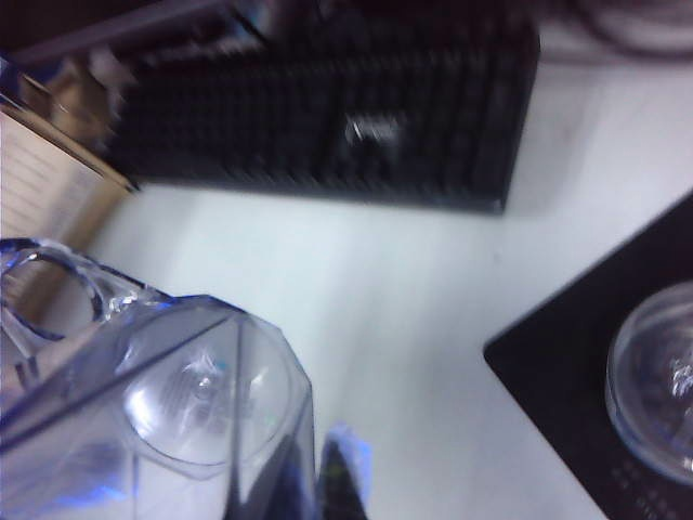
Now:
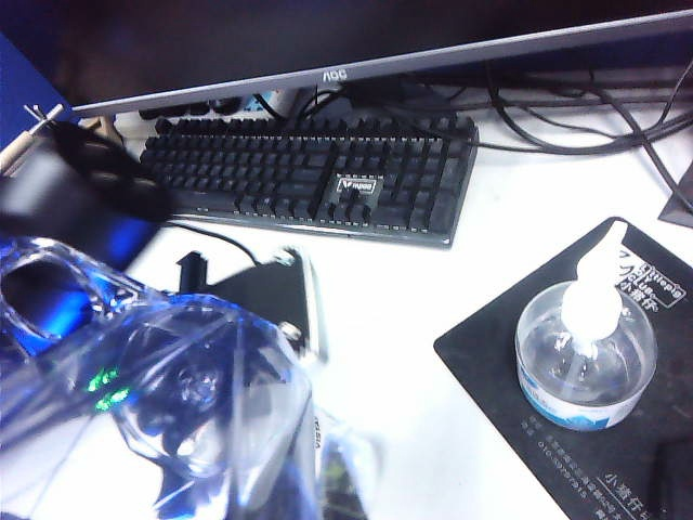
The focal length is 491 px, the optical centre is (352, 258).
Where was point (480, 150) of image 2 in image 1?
[541, 66]
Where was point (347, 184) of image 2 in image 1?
[358, 130]
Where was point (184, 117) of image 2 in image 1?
[161, 55]
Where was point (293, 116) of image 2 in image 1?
[287, 39]
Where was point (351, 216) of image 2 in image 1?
[365, 174]
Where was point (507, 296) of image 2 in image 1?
[586, 280]
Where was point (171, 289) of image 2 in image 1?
[159, 274]
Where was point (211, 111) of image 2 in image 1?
[192, 44]
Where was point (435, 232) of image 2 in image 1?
[481, 193]
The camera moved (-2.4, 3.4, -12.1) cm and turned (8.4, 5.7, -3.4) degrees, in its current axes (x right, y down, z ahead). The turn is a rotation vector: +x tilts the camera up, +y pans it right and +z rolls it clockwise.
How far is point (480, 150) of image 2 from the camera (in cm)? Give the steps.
Match in image 1: (541, 66)
Lens distortion: small
With the camera's turn undone = (541, 66) rotated by (-8.4, -5.7, 3.4) degrees = (488, 159)
Parallax in y = 159 - 150 = 9 px, too small to triangulate
Depth ≈ 54.2 cm
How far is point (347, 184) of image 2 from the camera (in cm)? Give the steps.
Match in image 1: (358, 130)
Lens distortion: small
With the camera's turn undone = (358, 130) rotated by (-8.4, -5.7, 3.4) degrees = (315, 203)
Parallax in x = 315 - 347 = -32 px
Pixels from centre = 315 - 352 = -37 px
Depth = (focal length · move right - pixels from centre · move ahead) / parallax = (491 · (-2.4) - (-37) · (-12.1)) / (-32) = (-1178.4 - 447.7) / (-32) = -1626.1 / (-32) = 50.8 cm
